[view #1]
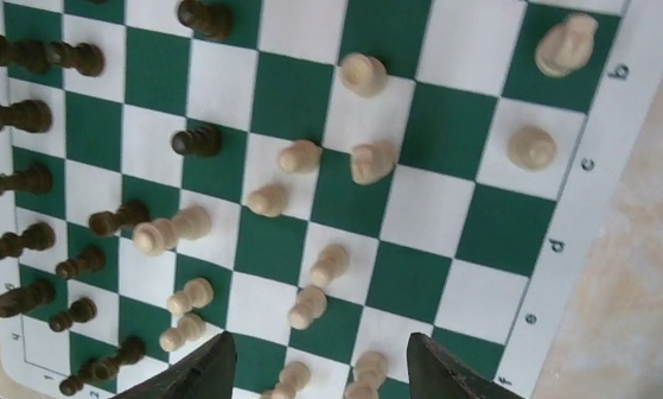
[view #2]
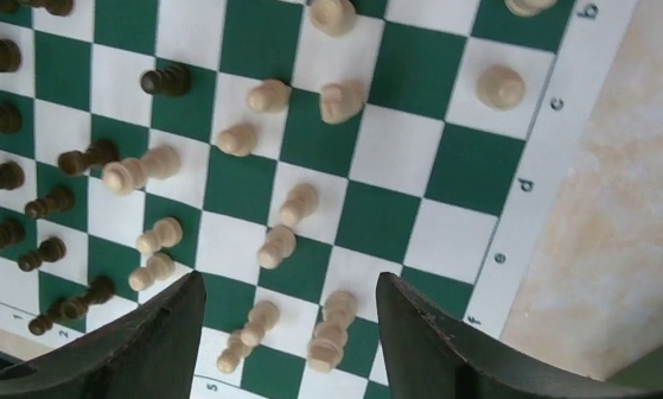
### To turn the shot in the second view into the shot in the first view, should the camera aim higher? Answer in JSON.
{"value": "yes"}

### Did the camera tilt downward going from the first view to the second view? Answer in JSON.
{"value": "yes"}

